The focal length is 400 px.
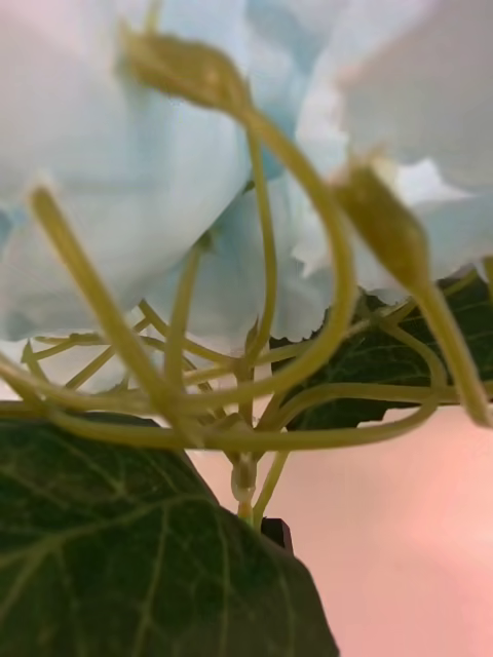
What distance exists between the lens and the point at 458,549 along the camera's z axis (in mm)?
126

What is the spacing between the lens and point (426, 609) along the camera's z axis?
131mm

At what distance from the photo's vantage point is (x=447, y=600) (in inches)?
5.13

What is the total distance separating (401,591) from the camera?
130 mm

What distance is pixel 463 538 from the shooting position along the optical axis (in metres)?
0.125

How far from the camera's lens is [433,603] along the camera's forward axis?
0.131 m

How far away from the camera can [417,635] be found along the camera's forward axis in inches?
5.23
